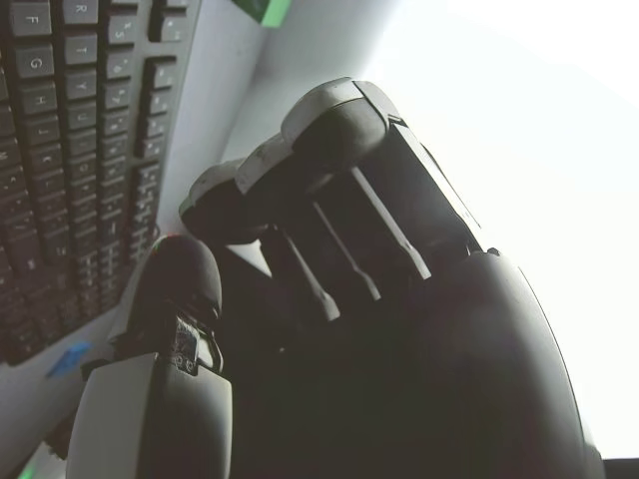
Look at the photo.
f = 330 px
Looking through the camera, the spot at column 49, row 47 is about 0.138 m away.
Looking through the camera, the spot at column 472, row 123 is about 0.358 m away.
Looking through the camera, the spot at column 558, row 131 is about 0.332 m away.
